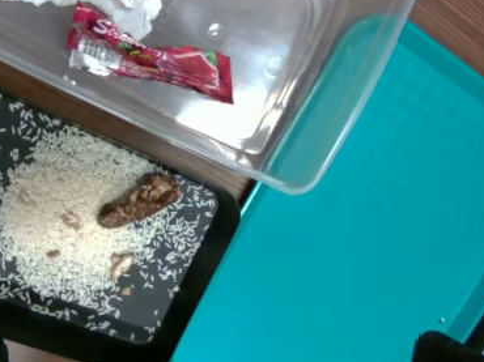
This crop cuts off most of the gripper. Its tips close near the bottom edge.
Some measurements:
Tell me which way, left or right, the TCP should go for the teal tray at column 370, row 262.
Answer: right
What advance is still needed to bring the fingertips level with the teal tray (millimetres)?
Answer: 290
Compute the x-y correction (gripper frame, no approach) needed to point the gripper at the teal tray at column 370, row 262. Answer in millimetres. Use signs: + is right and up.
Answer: (164, -178)
